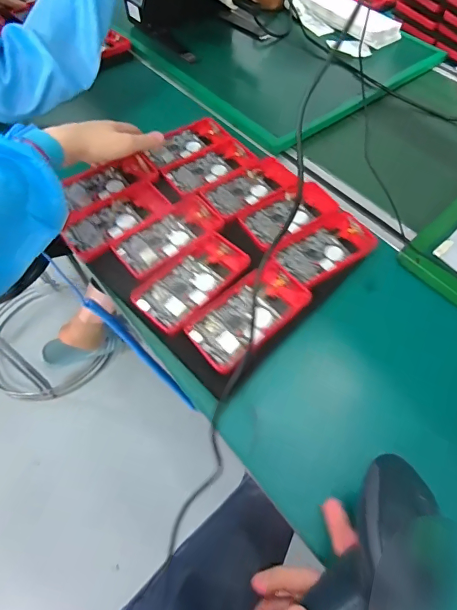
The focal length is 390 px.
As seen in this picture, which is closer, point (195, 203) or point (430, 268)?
point (430, 268)

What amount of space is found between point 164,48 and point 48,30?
36.4cm

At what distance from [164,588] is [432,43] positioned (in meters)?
1.053

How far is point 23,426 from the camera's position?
3.751 feet

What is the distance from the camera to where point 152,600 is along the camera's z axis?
534mm

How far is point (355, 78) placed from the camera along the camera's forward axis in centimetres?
68.0

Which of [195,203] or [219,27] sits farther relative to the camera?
[219,27]

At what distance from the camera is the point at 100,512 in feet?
3.372

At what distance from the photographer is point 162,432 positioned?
1069 millimetres

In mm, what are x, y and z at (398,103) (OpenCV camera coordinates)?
(306, -364, 622)

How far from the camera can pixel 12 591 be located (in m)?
0.959

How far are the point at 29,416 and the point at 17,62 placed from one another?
3.022 ft

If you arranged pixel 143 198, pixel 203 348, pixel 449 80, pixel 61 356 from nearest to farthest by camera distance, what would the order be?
pixel 203 348, pixel 143 198, pixel 449 80, pixel 61 356

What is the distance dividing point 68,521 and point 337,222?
941 millimetres

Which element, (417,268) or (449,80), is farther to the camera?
(449,80)

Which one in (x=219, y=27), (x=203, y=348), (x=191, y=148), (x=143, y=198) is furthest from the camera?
(x=219, y=27)

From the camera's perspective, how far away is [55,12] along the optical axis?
511 mm

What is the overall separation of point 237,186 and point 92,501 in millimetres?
874

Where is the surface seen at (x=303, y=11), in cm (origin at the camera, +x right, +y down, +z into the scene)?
(16.3, -65.0, 75.7)

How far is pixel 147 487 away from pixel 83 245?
2.490ft

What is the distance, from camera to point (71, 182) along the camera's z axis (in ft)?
1.677

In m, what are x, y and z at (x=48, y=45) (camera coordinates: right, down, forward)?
(-0.244, -0.354, 0.512)

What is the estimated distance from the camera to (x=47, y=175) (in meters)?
0.384
